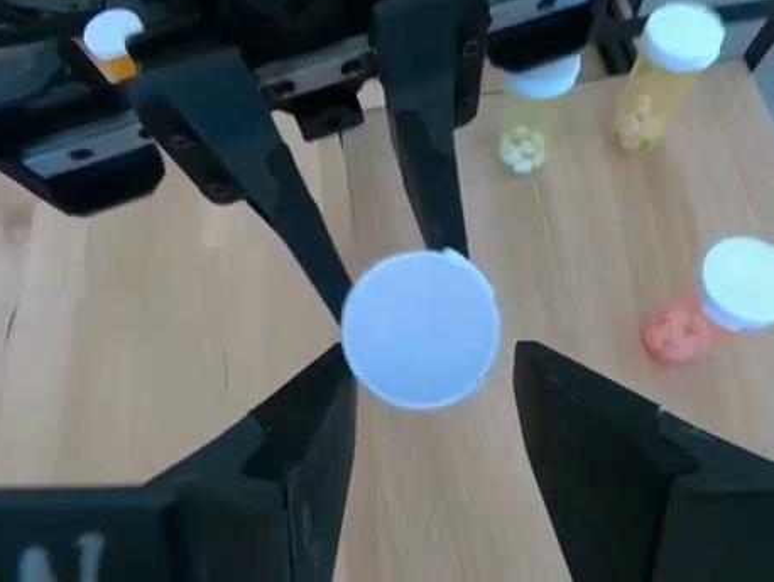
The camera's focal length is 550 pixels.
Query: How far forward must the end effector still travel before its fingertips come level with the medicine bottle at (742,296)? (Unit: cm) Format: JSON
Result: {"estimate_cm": 4.6}
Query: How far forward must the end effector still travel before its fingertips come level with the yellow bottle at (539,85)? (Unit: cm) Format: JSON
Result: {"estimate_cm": 10.9}
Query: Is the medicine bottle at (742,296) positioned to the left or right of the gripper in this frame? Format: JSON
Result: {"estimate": "right"}
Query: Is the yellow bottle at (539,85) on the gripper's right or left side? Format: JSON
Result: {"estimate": "right"}
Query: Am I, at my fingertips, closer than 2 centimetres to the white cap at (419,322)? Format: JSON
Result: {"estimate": false}
